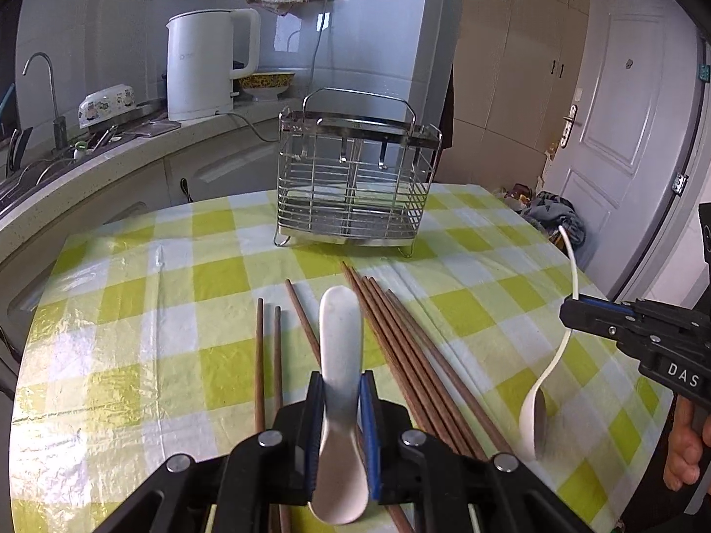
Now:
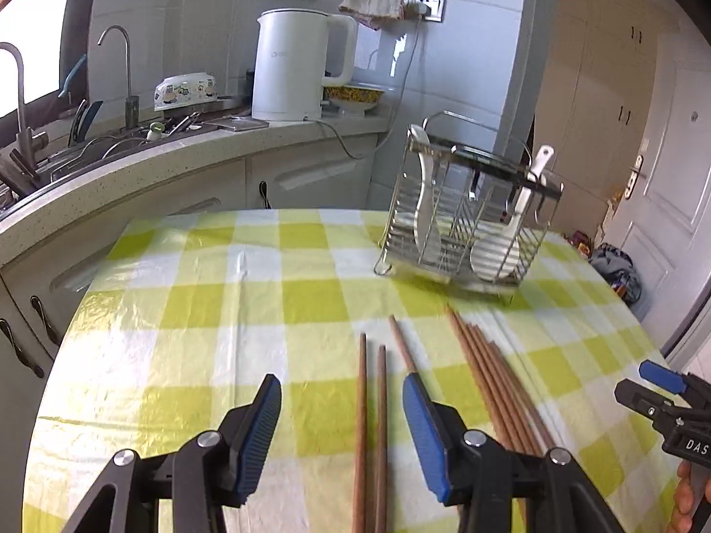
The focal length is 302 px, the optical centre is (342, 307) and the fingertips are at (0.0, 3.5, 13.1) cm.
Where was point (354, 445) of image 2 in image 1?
[253, 394]
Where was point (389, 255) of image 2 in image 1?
[283, 226]
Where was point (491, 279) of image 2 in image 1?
[385, 233]
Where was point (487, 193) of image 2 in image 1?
[357, 155]
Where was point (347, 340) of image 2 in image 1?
[247, 306]
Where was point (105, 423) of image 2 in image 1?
[62, 411]
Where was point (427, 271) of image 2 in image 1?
[321, 235]
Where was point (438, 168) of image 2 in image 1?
[307, 141]
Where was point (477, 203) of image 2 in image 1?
[351, 166]
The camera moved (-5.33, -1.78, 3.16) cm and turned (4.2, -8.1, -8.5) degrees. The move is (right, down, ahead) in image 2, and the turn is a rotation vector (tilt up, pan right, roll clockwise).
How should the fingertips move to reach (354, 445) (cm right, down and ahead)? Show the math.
In image 1: (253, 394)
Lens distortion: too large to triangulate
Depth ≈ 18.2 cm
Right of the camera ≈ 0.8 cm
Down from the camera ≈ 9.0 cm
Offset = (right, down, depth) - fingertips = (0.8, 9.0, 18.2) - (0.0, 3.5, 13.1) = (0.8, 5.5, 5.1) cm
Is that point where the fingertips would close? no
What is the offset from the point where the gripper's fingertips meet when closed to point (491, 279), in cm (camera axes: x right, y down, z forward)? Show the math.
In image 1: (385, 233)
Lens distortion: too large to triangulate
Depth ≈ 28.7 cm
Right of the camera ≈ 15.5 cm
Down from the camera ≈ -2.9 cm
Offset = (right, down, depth) - fingertips = (15.5, -2.9, 28.7) - (0.0, 3.5, 13.1) = (15.5, -6.4, 15.6) cm
Is that point where the fingertips would close? no
